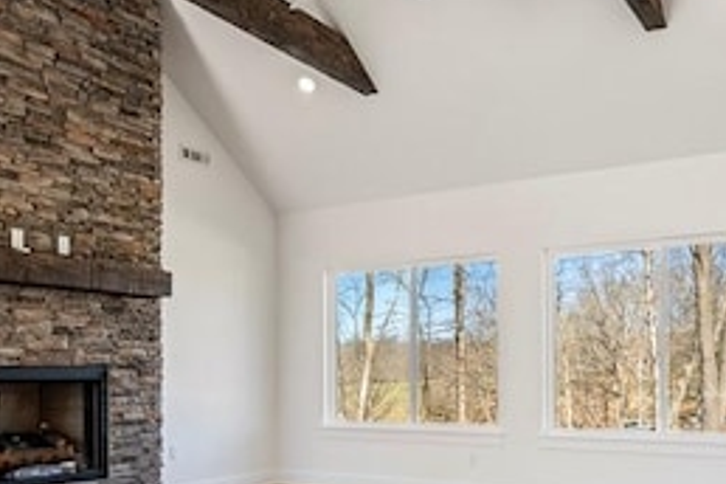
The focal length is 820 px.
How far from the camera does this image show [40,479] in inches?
209

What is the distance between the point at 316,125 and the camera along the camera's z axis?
24.1ft

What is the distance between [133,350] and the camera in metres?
6.12

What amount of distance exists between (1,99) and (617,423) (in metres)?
4.96

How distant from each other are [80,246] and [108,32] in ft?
5.24

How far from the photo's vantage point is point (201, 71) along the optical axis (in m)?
7.30

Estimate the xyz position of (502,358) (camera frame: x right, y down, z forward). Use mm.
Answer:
(1208, 1023, 6950)

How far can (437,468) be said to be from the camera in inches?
280

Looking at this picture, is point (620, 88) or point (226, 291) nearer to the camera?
point (620, 88)

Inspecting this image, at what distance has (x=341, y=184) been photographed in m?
7.82

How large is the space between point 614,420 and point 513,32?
3.04 metres

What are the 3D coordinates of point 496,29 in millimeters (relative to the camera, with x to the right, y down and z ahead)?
(953, -1444, 6036)

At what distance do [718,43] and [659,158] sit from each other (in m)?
1.06

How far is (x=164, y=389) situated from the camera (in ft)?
22.6

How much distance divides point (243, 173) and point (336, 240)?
3.55 ft

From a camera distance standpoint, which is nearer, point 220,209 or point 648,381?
point 648,381

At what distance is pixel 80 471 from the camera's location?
5.63 meters

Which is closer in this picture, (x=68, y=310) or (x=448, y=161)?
(x=68, y=310)

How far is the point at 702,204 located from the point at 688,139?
49 cm

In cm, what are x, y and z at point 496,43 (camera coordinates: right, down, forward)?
(97, -137, 613)

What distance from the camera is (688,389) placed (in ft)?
20.0
